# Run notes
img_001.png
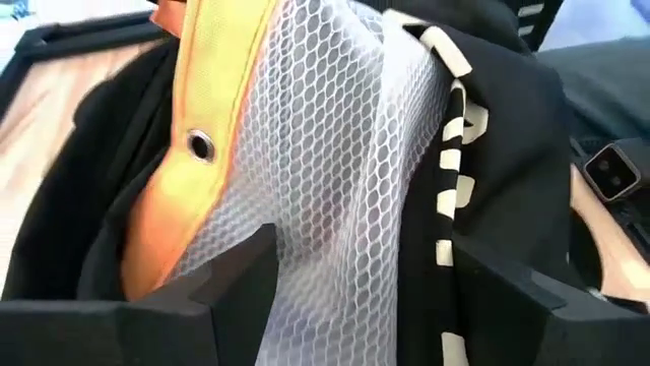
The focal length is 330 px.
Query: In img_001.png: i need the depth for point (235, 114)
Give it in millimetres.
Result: About 111 mm
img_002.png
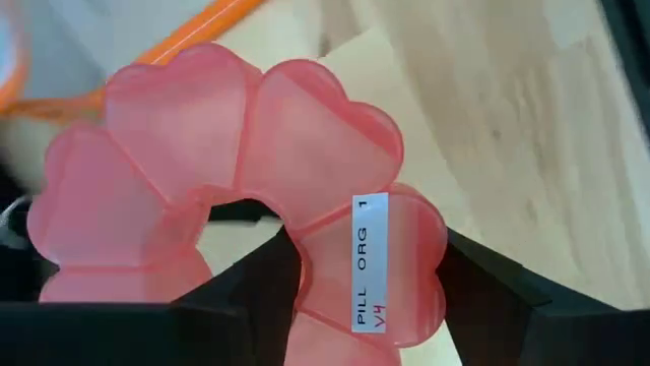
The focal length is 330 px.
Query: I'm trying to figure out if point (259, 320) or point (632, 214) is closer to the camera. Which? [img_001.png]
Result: Point (259, 320)
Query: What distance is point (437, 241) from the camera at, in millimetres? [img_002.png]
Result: About 88 mm
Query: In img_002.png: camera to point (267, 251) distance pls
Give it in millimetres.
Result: About 83 mm
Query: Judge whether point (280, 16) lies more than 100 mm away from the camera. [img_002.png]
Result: Yes
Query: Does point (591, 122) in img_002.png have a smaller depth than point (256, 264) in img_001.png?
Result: No
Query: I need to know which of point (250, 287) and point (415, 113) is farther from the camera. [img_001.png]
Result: Point (415, 113)
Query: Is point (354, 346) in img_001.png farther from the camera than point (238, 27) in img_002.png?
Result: No
